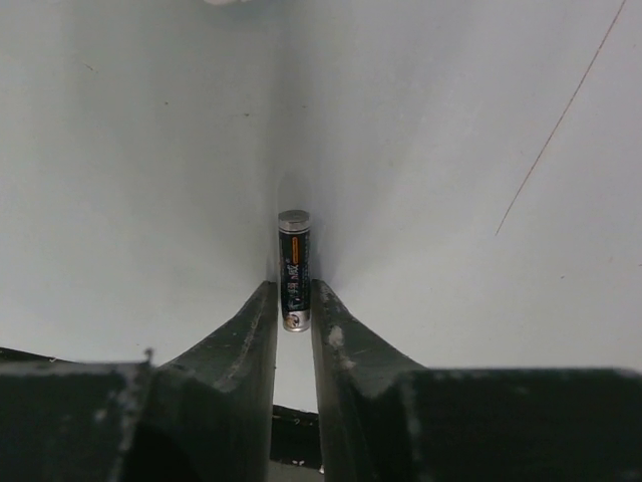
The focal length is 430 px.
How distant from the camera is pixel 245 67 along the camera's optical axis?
119 mm

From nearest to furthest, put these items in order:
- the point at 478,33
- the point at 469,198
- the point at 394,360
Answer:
the point at 394,360 < the point at 478,33 < the point at 469,198

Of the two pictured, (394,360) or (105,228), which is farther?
(105,228)

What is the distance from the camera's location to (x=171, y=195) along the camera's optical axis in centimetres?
13.4

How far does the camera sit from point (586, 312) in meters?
0.156

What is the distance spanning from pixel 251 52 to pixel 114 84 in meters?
0.040

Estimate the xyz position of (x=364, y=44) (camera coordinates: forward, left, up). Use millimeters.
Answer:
(117, -12, 53)

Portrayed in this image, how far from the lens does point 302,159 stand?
130mm

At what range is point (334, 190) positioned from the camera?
135 mm

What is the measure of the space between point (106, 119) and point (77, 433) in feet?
0.377

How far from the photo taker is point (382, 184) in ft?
0.440

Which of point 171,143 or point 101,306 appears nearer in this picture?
point 171,143

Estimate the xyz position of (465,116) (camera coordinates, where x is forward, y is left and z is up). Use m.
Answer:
(0.126, -0.041, 0.036)

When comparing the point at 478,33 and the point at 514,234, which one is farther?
the point at 514,234

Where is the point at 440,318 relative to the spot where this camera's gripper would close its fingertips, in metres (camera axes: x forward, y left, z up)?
(0.007, -0.052, -0.010)

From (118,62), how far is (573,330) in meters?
0.174

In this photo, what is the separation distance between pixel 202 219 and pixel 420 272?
0.075 metres

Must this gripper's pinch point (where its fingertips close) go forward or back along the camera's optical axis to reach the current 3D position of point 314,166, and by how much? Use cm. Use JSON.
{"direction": "back", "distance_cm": 1.8}

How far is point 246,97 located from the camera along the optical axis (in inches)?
4.80

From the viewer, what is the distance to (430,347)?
6.38 inches

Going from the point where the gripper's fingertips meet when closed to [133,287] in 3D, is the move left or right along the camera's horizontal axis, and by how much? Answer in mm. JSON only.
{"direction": "left", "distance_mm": 56}

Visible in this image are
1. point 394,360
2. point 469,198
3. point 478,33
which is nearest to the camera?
point 394,360

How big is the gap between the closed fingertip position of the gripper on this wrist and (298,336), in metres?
0.020

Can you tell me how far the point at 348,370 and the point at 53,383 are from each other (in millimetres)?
51

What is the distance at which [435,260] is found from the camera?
146mm

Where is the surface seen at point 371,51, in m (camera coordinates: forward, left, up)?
(0.118, -0.014, 0.051)

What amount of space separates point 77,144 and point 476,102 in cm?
11.8
